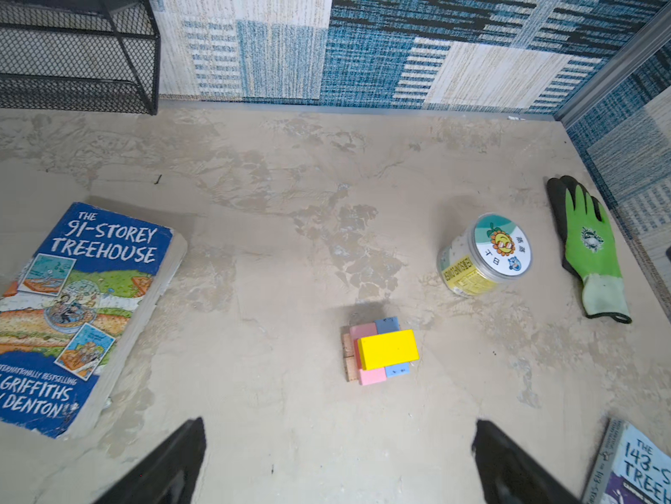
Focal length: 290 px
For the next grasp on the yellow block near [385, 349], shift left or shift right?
right
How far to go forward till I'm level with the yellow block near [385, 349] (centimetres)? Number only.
16.0
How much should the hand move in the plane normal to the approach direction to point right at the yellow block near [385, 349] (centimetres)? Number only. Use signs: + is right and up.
5.1, -13.7
